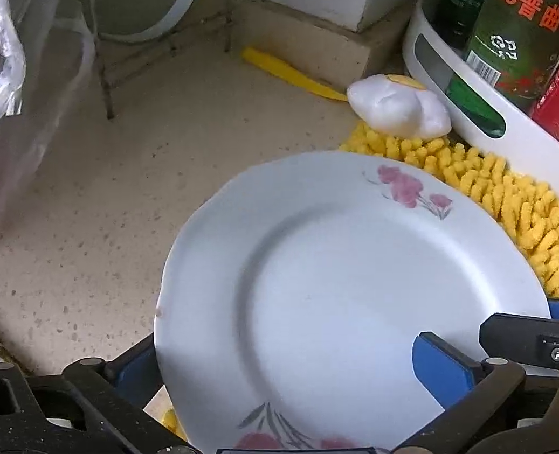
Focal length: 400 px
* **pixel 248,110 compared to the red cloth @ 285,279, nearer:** Can't see any red cloth.
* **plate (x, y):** 342,290
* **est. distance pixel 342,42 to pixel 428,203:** 15 cm.
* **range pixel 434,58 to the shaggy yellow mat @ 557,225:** 14 cm.
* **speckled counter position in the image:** 110,215
